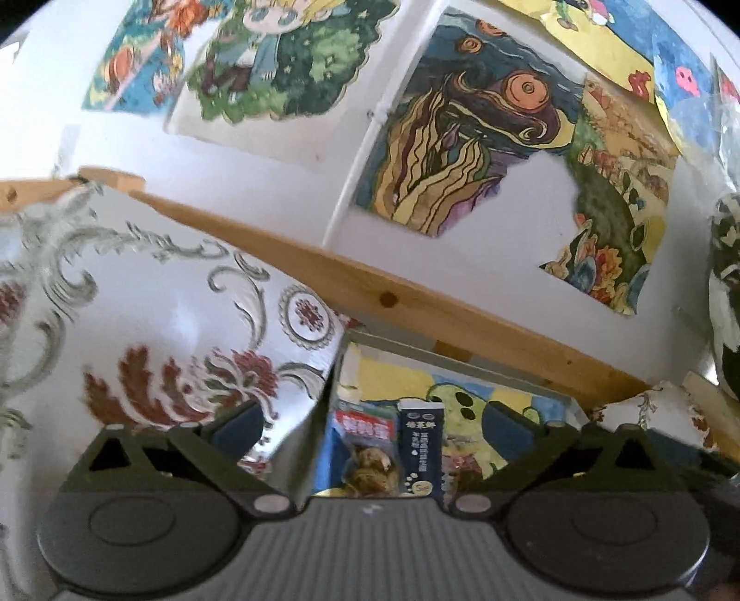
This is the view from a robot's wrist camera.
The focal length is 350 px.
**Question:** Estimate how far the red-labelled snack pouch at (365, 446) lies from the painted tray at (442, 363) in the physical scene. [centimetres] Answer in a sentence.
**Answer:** Going straight from the painted tray at (442, 363) to the red-labelled snack pouch at (365, 446) covers 17.7 cm.

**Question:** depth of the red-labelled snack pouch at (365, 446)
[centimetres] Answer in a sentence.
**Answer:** The estimated depth of the red-labelled snack pouch at (365, 446) from the camera is 27.7 cm.

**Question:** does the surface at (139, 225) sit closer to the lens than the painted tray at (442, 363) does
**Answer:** yes

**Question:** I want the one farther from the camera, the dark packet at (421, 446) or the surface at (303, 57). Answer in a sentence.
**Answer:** Of the dark packet at (421, 446) and the surface at (303, 57), the more remote from the camera is the surface at (303, 57).

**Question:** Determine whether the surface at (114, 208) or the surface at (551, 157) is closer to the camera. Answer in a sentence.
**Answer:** Comparing how far the surface at (114, 208) and the surface at (551, 157) are from the camera, the nearer is the surface at (114, 208).

